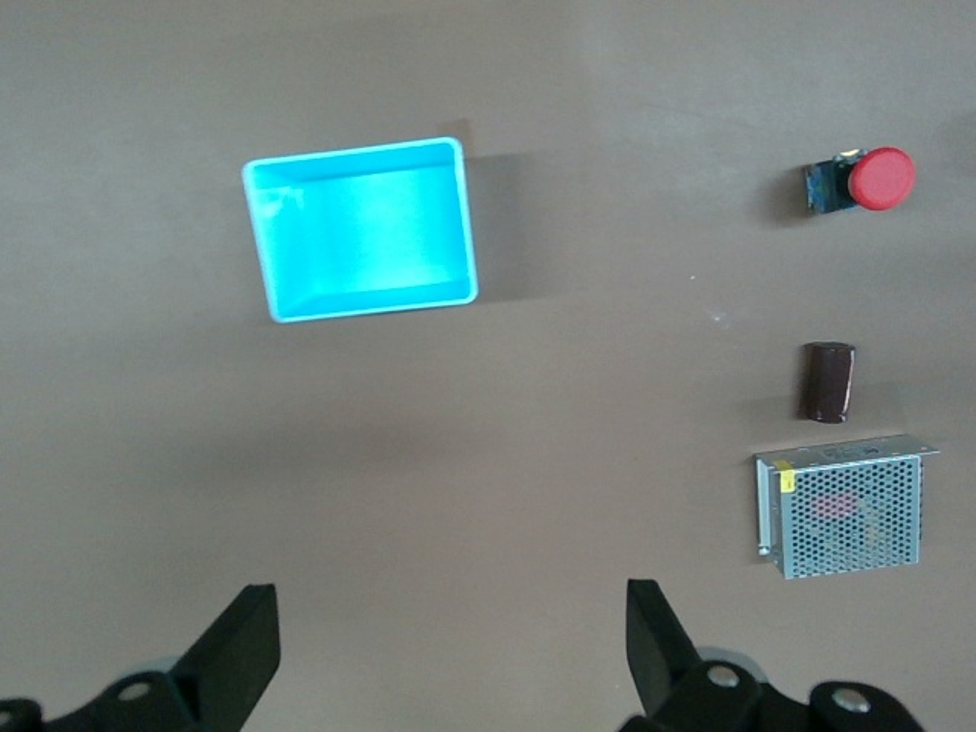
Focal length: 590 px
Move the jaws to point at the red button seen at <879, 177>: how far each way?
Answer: right by 25.7 cm and up by 16.8 cm
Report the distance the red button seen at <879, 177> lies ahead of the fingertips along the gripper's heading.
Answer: about 22.7 cm
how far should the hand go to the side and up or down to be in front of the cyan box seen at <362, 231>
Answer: left by 9.3 cm and up by 14.7 cm
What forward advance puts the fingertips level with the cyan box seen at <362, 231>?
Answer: about 31.4 cm
